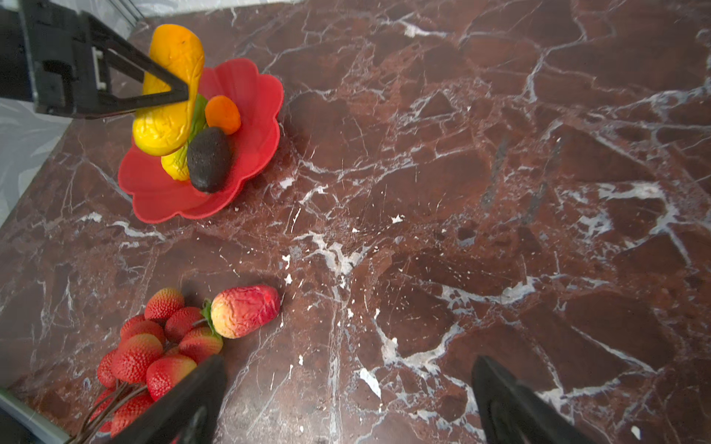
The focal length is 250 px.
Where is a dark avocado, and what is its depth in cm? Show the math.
Pixel: (208, 148)
Opposite edges: (209, 127), (209, 192)
Size in the image = 192 - 127 = 65 px
True size: about 8.6 cm
Distance from the camera = focal length * true size / size in the image = 250 * 8.6 / 65 = 33.1 cm
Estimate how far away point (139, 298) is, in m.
0.34
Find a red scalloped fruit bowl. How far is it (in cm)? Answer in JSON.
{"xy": [166, 198], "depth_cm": 35.3}
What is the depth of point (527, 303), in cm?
23.3
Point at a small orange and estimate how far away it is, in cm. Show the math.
Pixel: (223, 117)
Opposite edges: (218, 126), (230, 99)
Size in the image = sqrt((230 - 218)^2 + (126 - 99)^2) = 30 px
True size: about 4.4 cm
Distance from the camera = focal length * true size / size in the image = 250 * 4.4 / 30 = 36.7 cm
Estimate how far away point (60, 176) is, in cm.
47.1
